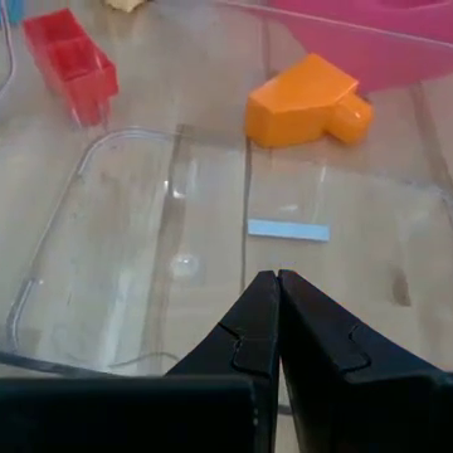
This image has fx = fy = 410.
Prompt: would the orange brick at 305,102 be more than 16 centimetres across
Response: No.

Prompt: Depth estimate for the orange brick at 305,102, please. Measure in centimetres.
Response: It's about 23.8 centimetres away.

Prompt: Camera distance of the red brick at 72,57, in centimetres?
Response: 22.4 centimetres from the camera.

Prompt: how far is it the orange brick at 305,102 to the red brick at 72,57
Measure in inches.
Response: Just about 5.2 inches.

